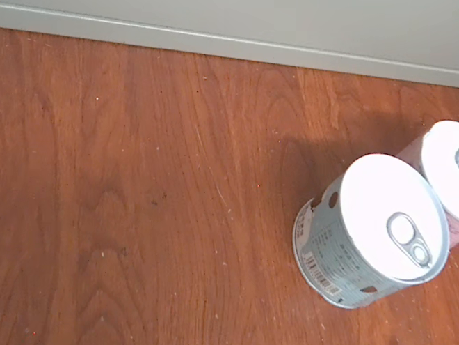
**Question:** Planning a pinch grasp on the can @ x=370, y=234: how wide is it?
**Answer:** about 0.096 meters

**Question:** Give me the range from the camera to the can @ x=370, y=234.
**Answer:** about 0.265 meters

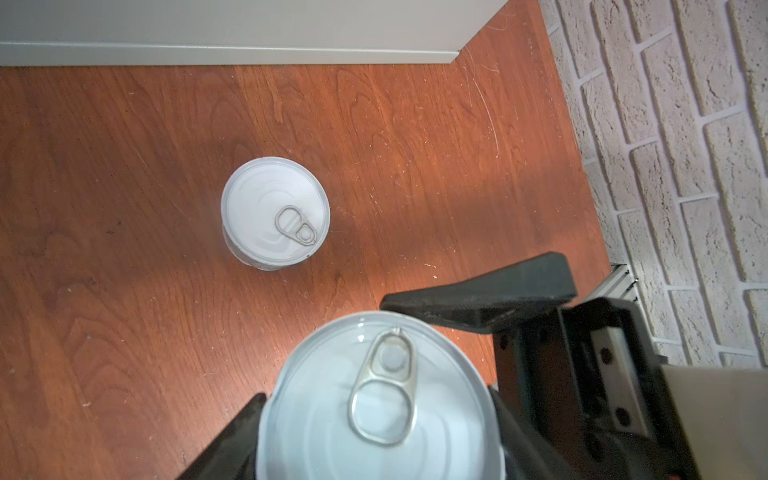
**Question:** Planning a pinch grasp on the small white-lidded can @ x=276, y=209: how wide is it?
**Answer:** about 0.075 meters

**Question:** Give me the range from the camera to the small white-lidded can @ x=276, y=209.
**Answer:** about 0.197 meters

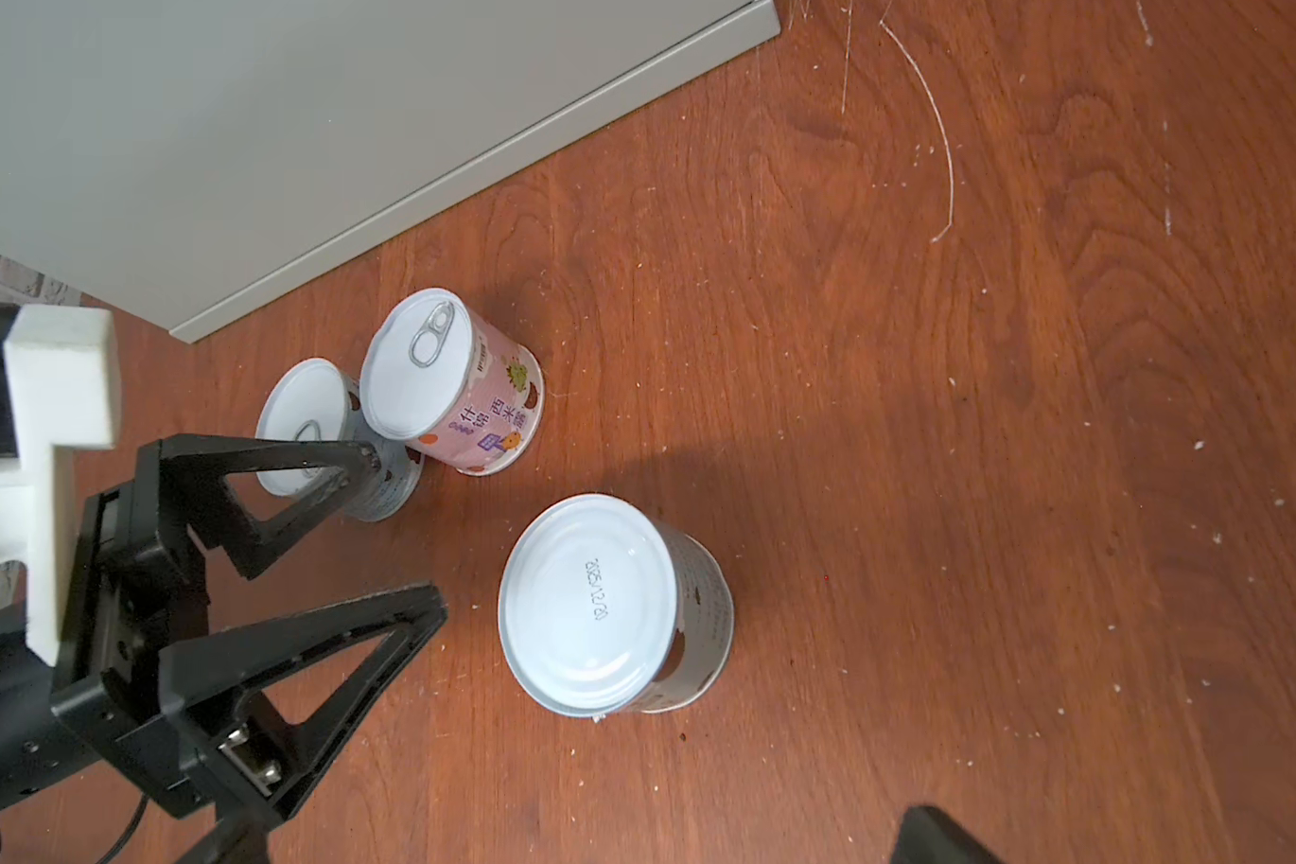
**Question:** Planning a pinch grasp on the pink can @ x=449, y=382: how wide is it?
**Answer:** about 0.066 meters

**Question:** Give me the range from the camera to the pink can @ x=449, y=382.
**Answer:** about 0.301 meters

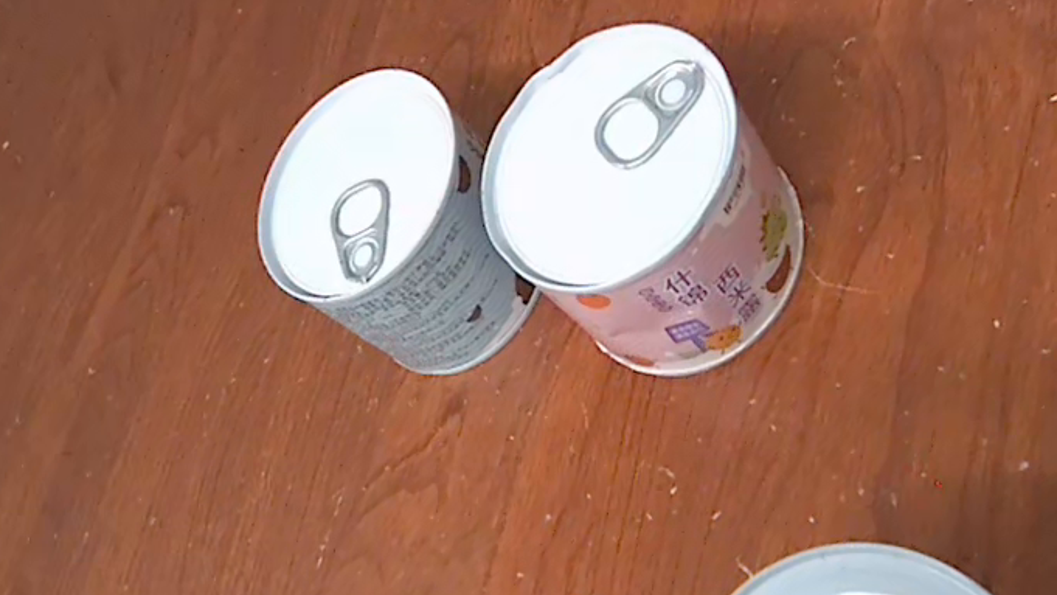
**Question:** Planning a pinch grasp on the white-ended can @ x=371, y=227: how wide is it?
**Answer:** about 0.065 meters

**Question:** Give me the range from the camera to the pink can @ x=641, y=208.
**Answer:** about 0.270 meters

